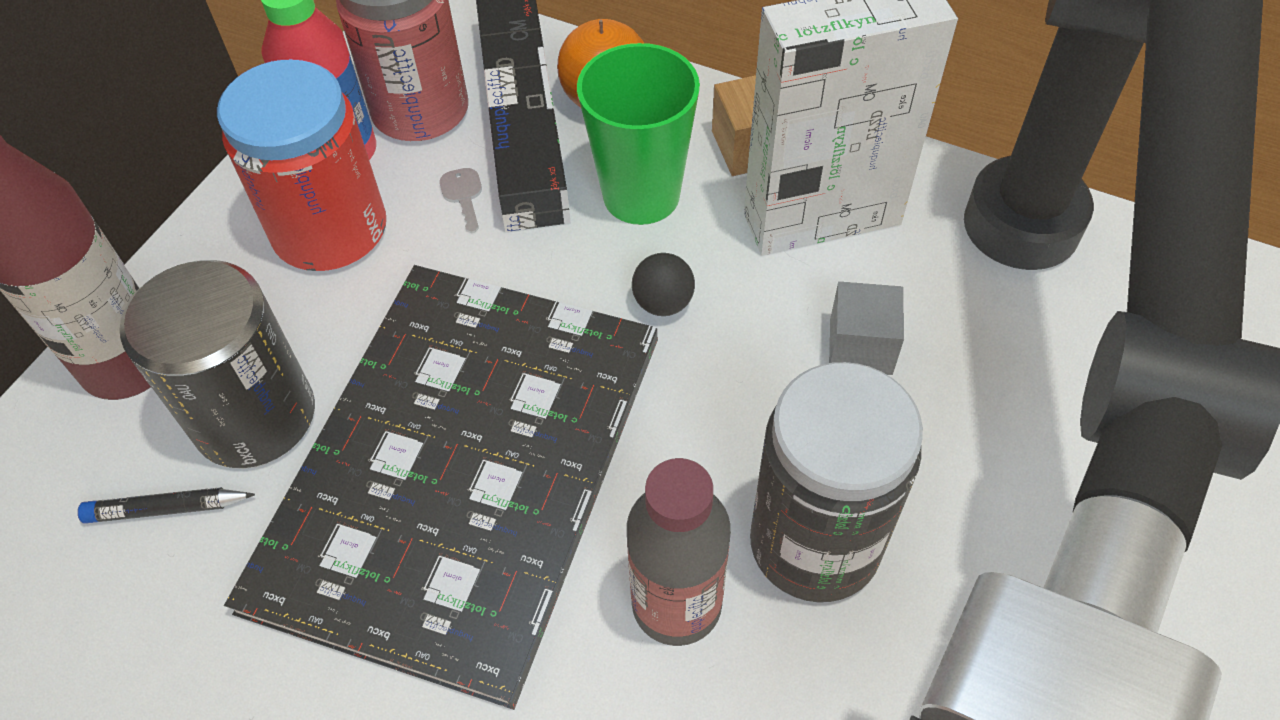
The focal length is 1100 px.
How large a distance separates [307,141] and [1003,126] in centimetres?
157.6

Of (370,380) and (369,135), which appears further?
(369,135)

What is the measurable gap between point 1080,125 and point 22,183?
564 mm

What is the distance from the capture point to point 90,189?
1.026m

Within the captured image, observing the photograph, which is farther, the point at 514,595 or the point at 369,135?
the point at 369,135

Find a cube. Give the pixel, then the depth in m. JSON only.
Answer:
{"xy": [867, 325], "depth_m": 0.644}

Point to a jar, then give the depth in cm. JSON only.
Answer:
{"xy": [833, 479], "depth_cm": 48.1}

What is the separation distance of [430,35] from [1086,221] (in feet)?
1.431

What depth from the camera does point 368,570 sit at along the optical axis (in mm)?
592

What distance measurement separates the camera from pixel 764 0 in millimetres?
2136

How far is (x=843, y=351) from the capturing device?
655 mm

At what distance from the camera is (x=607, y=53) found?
0.687m

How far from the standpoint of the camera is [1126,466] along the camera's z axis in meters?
0.424

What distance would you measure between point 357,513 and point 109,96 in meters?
0.611

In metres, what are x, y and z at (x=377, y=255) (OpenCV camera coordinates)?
(-0.175, -0.070, 0.730)

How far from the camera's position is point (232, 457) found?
0.627 meters

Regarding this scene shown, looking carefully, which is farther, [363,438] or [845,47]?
[363,438]

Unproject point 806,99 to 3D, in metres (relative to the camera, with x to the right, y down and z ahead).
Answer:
(0.093, -0.145, 0.612)

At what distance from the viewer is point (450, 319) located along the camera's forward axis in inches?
26.85
